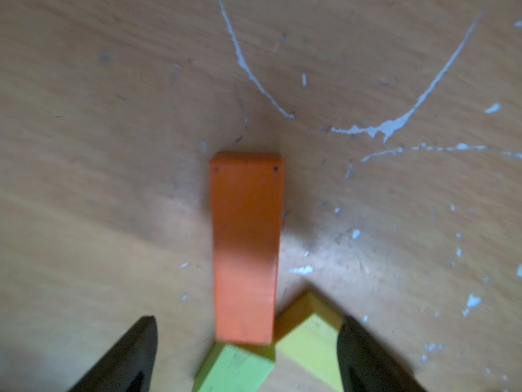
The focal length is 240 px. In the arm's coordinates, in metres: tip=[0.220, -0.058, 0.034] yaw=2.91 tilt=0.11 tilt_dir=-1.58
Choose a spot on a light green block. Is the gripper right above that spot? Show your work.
Light green block: at (231, 374)
Where the gripper would land: (242, 299)
Gap right in the picture ≈ -0.006 m
Gap up in the picture ≈ -0.052 m
Picture right, in the arm's axes = (cos(yaw), sin(yaw)) = (cos(2.91), sin(2.91)) = (-0.973, 0.230)
Picture up, in the arm's axes = (-sin(yaw), cos(yaw)) = (-0.230, -0.973)
Move = gap right × picture right + gap up × picture up = -0.006 × (-0.973, 0.230) + (-0.052) × (-0.230, -0.973) = (0.018, 0.049) m
Goal = tip + move = (0.220, -0.058) + (0.018, 0.049) = (0.238, -0.009) m
Distance to move = √(0.018² + 0.049²) = 0.052 m
Lined up (within 0.02 m)? 0.052 ≥ 0.02, so no
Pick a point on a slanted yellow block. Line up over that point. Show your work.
Slanted yellow block: at (309, 335)
Where the gripper would land: (242, 299)
Gap right in the picture ≈ 0.034 m
Gap up in the picture ≈ -0.025 m
Picture right, in the arm's axes = (cos(yaw), sin(yaw)) = (cos(2.91), sin(2.91)) = (-0.973, 0.230)
Picture up, in the arm's axes = (-sin(yaw), cos(yaw)) = (-0.230, -0.973)
Move = gap right × picture right + gap up × picture up = 0.034 × (-0.973, 0.230) + (-0.025) × (-0.230, -0.973) = (-0.027, 0.032) m
Goal = tip + move = (0.220, -0.058) + (-0.027, 0.032) = (0.193, -0.026) m
Distance to move = √((-0.027)² + 0.032²) = 0.042 m
Lined up already (within 0.02 m)? 0.042 ≥ 0.02, so no
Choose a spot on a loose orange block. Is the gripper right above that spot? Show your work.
Loose orange block: at (244, 244)
Where the gripper would land: (242, 299)
Gap right in the picture ≈ 0.001 m
Gap up in the picture ≈ 0.027 m
Picture right, in the arm's axes = (cos(yaw), sin(yaw)) = (cos(2.91), sin(2.91)) = (-0.973, 0.230)
Picture up, in the arm's axes = (-sin(yaw), cos(yaw)) = (-0.230, -0.973)
Move = gap right × picture right + gap up × picture up = 0.001 × (-0.973, 0.230) + 0.027 × (-0.230, -0.973) = (-0.007, -0.026) m
Goal = tip + move = (0.220, -0.058) + (-0.007, -0.026) = (0.213, -0.084) m
Distance to move = √((-0.007)² + (-0.026)²) = 0.027 m
Lined up (within 0.02 m)? 0.027 ≥ 0.02, so no
